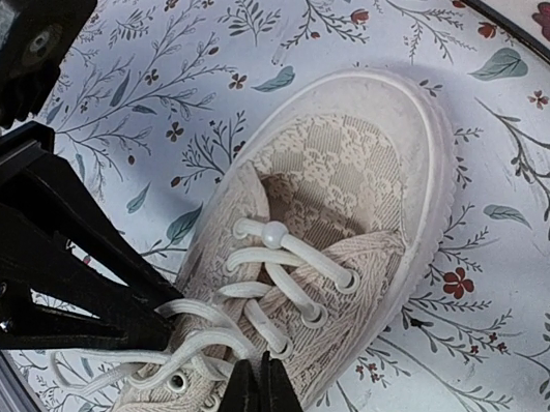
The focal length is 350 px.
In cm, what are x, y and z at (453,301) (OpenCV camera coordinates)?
(8.1, 4.4, 14.3)

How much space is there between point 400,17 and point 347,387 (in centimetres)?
20.3

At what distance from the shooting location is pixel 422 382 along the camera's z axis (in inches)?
5.52

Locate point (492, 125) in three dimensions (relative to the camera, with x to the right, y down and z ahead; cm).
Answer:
(10.8, -3.8, 14.9)

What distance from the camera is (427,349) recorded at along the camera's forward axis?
143mm

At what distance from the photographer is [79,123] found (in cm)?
28.2

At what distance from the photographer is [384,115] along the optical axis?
12.1 cm

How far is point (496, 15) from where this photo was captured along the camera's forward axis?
0.449ft

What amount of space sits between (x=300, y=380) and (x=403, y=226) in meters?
0.063

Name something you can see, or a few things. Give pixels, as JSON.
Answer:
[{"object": "lace strand", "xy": [203, 334]}]

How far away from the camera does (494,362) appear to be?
0.129m

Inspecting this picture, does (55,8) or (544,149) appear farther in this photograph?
(544,149)

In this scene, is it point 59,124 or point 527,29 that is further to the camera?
point 59,124

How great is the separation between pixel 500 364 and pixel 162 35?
1.043ft

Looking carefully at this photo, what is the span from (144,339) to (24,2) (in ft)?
0.369

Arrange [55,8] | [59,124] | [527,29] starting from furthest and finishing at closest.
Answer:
[59,124], [527,29], [55,8]

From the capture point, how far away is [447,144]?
122 millimetres

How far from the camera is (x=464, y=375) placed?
5.25 inches
